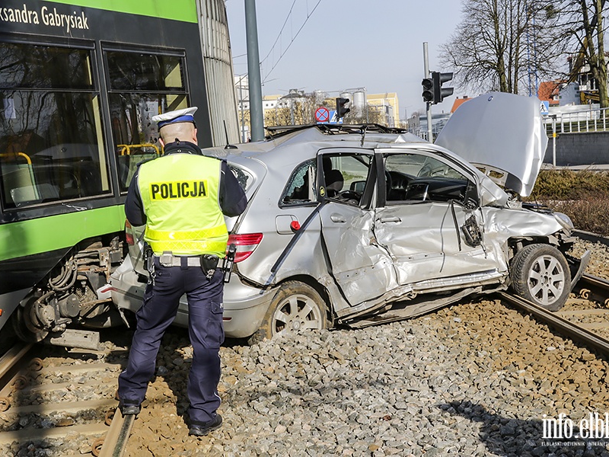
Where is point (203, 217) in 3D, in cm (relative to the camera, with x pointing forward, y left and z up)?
(480, 65, 7)

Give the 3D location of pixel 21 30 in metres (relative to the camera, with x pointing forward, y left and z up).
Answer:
(6.24, 2.38, 1.66)

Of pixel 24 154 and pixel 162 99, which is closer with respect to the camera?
pixel 24 154

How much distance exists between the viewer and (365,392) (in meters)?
5.53

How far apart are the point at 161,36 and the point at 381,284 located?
344 centimetres

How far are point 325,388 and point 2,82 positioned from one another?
11.8ft

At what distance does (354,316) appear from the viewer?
7.00 meters

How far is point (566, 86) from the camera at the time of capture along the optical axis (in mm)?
43220

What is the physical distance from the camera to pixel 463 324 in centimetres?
757

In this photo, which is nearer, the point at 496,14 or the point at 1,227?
the point at 1,227

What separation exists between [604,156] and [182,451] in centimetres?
3456

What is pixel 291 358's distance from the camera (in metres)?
6.12

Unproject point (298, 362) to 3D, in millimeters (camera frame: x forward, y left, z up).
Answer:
(6065, 53, -1099)

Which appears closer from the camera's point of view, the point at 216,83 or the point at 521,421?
the point at 521,421

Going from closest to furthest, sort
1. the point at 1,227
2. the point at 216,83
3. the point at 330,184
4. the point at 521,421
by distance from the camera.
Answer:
the point at 521,421, the point at 1,227, the point at 330,184, the point at 216,83

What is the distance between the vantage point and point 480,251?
776 cm

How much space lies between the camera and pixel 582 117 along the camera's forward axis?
39.4m

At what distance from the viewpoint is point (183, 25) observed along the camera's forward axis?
8005 mm

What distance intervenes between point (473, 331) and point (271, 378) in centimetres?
241

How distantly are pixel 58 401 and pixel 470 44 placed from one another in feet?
128

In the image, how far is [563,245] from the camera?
8.56 metres

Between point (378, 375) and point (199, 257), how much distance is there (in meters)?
1.93

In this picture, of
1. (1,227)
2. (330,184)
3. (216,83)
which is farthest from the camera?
(216,83)
